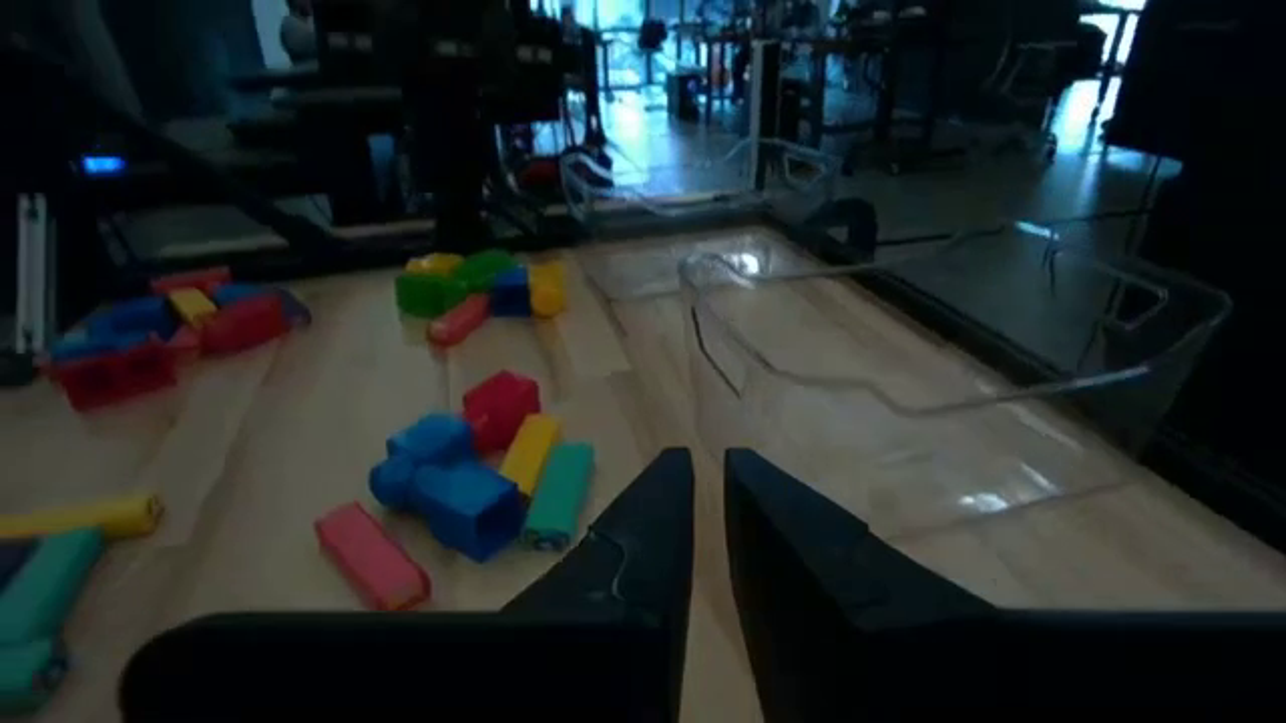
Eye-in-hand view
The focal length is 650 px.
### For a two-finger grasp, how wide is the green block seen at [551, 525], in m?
Something like 0.026 metres.

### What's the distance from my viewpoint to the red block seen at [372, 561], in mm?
Roughly 307 millimetres from the viewpoint.

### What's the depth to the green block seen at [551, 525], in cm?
It's 32.6 centimetres away.

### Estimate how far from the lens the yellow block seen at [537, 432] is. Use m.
I'd say 0.395 metres.

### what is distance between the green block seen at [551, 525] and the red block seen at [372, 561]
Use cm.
Roughly 8.5 centimetres.

